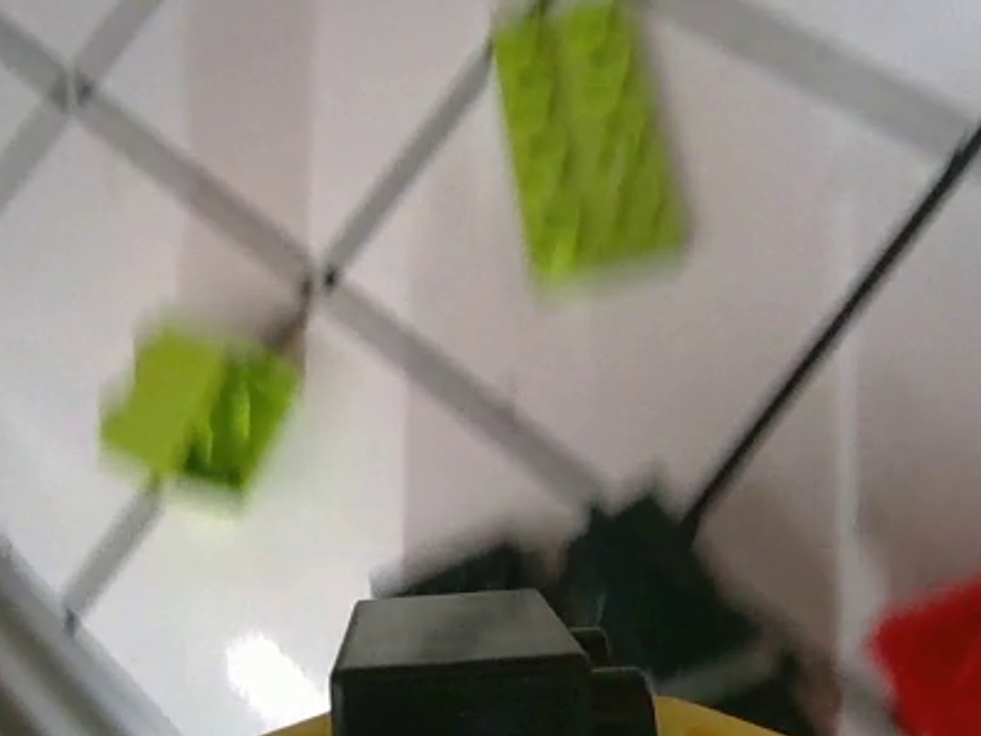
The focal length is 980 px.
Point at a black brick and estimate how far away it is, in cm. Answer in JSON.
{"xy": [653, 584], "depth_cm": 16.0}
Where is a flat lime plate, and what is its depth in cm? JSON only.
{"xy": [589, 132], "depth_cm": 20.5}
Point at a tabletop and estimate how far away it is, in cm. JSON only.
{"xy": [8, 117], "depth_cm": 26.9}
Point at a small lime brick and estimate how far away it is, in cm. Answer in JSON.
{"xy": [201, 408], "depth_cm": 19.5}
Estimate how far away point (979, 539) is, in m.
0.176
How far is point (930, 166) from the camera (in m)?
0.193
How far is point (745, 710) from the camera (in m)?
0.163
